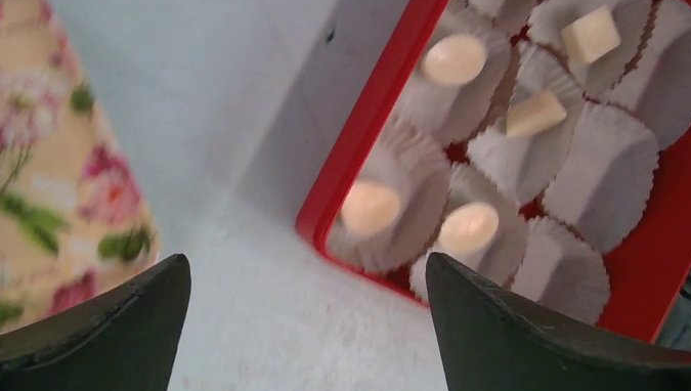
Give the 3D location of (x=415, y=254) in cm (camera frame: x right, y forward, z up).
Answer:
(4.0, 25.6, -3.4)

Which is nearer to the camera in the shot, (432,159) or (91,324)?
(91,324)

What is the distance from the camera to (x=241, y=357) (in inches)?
10.03

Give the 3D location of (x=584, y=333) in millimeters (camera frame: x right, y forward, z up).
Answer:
(44, 84, -26)

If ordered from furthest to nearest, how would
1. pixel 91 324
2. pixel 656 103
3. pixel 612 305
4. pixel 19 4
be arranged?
pixel 656 103
pixel 612 305
pixel 19 4
pixel 91 324

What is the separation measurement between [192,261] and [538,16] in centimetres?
26.5

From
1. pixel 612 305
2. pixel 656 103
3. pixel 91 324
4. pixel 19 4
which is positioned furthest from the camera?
pixel 656 103

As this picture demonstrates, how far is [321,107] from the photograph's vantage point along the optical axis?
0.26m

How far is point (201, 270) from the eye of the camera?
0.25 meters

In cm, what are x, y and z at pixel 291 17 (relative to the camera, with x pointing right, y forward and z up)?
(-3.2, 25.3, 10.2)

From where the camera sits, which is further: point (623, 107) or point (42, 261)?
point (623, 107)

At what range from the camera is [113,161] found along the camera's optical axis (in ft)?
0.73

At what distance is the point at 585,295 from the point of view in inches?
11.47

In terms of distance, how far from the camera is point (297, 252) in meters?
0.26

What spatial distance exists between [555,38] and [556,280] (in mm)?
158

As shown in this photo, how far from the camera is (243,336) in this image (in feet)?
0.83

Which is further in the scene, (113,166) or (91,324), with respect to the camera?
(113,166)

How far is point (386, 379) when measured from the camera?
0.28m

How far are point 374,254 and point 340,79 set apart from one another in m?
0.10

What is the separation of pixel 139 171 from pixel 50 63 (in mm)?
69

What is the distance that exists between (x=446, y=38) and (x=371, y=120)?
78 millimetres

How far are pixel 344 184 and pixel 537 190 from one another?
147 millimetres

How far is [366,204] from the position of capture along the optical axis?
249 mm
